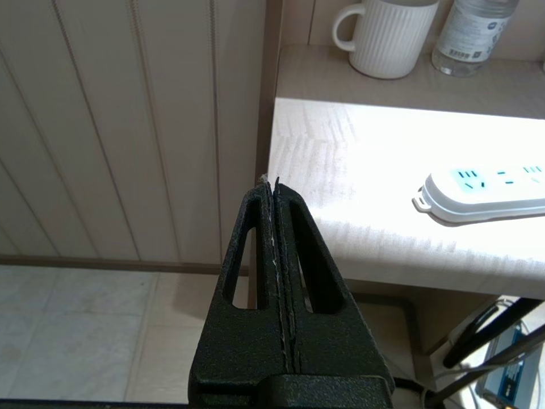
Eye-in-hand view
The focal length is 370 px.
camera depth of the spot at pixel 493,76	53.4 centimetres
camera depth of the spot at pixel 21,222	91.8 centimetres
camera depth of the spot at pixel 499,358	71.5 centimetres
